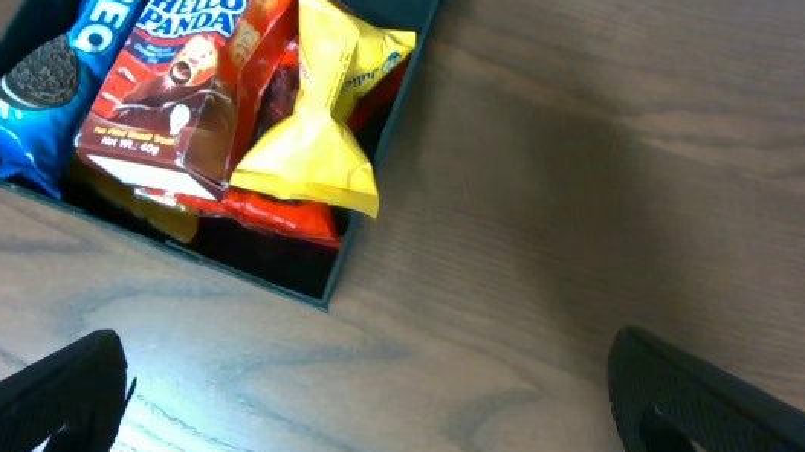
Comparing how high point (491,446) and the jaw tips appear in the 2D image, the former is lower.
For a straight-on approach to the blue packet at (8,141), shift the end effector 6 inches left and 0 inches up.
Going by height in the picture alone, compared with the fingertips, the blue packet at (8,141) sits higher.
